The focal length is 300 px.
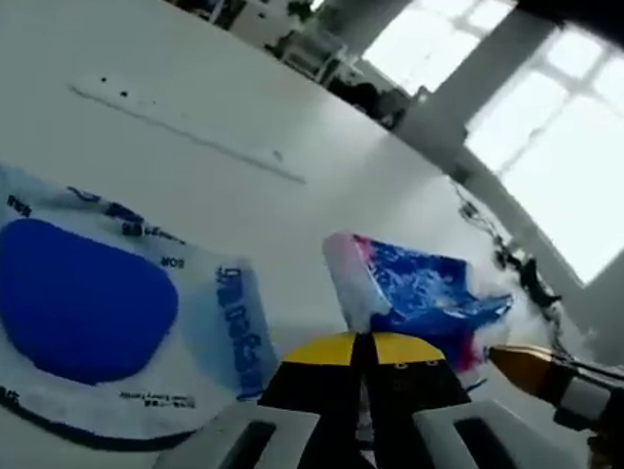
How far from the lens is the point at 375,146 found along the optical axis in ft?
2.369

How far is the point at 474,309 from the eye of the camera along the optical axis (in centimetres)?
16.6

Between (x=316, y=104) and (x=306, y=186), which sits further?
(x=316, y=104)

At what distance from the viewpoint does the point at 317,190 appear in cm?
36.2

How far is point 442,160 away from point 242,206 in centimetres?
140.1

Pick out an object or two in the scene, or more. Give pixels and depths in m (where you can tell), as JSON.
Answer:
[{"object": "white table", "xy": [43, 40]}, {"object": "long white strip", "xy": [177, 125], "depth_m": 0.267}]

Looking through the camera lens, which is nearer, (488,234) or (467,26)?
(488,234)

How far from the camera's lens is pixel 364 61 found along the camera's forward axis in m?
3.609

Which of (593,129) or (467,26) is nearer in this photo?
(593,129)

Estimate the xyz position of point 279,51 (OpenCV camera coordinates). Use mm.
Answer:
(-379, -1781, 2580)

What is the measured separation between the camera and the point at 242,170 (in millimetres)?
290

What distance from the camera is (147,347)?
4.67 inches

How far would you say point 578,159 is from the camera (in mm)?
1512

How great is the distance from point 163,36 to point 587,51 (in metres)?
2.982

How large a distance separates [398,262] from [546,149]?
95.47 inches

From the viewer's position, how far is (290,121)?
46.9 cm

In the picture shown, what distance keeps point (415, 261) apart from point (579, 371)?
138 mm

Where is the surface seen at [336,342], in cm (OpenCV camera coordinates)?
(0.8, 4.0, 10.7)
